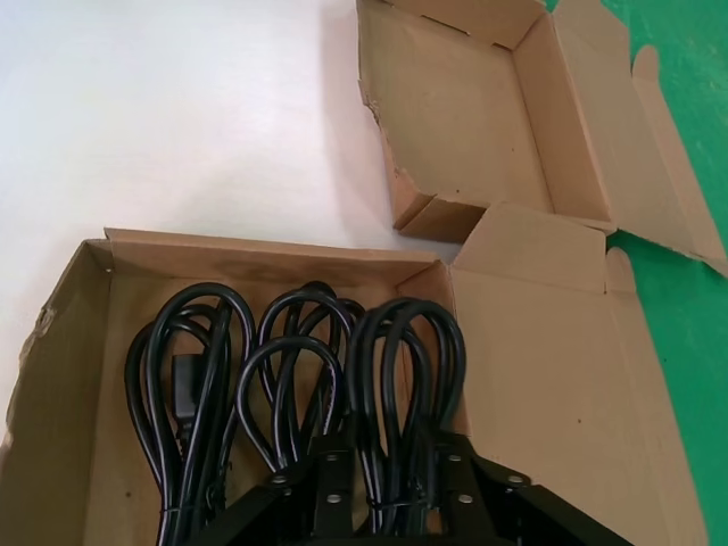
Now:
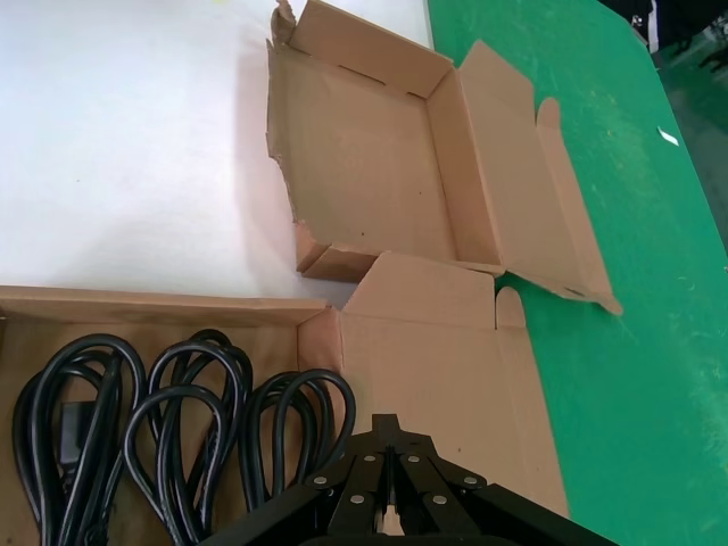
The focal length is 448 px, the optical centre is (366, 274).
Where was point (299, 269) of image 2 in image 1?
[396, 225]
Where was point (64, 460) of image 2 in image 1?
[179, 414]
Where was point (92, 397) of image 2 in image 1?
[200, 350]
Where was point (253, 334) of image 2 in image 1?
[352, 293]
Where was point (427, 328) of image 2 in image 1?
[537, 287]
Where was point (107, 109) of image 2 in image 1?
[196, 62]
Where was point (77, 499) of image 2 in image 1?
[196, 455]
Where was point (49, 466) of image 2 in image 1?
[164, 422]
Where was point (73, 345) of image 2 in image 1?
[183, 294]
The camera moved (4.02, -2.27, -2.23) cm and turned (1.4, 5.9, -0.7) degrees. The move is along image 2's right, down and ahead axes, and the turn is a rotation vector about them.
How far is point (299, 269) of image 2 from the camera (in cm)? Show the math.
Match in image 1: (396, 225)
Lens distortion: small
Corrected for the turn = (396, 225) rotated by (-1.4, -5.9, 0.7) degrees = (350, 236)
Parallax in x = 350 − 299 = 51 px
Pixels from centre = 350 − 366 = -16 px
Depth = (focal length × move right − pixels from centre × move ahead) ÷ parallax = (448 × 4.02 − (-16) × (-2.23)) ÷ 51 = (1800.96 − 35.68) ÷ 51 = 1765.28 ÷ 51 = 34.6 cm
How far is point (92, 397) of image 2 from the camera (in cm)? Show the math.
Match in image 1: (200, 350)
Lens distortion: small
Corrected for the turn = (200, 350) rotated by (-1.4, -5.9, 0.7) degrees = (143, 363)
Parallax in x = 143 − 92 = 51 px
Pixels from centre = 143 − 366 = -223 px
Depth = (focal length × move right − pixels from centre × move ahead) ÷ parallax = (448 × 4.02 − (-223) × (-2.23)) ÷ 51 = (1800.96 − 497.29) ÷ 51 = 1303.67 ÷ 51 = 25.6 cm
